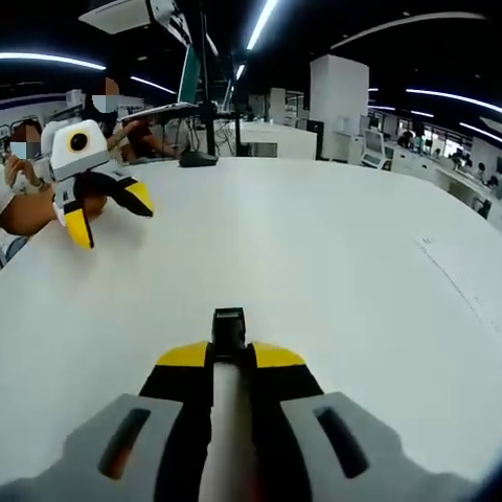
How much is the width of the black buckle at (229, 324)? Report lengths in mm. approx. 20 mm
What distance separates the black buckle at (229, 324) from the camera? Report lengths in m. approx. 0.138 m
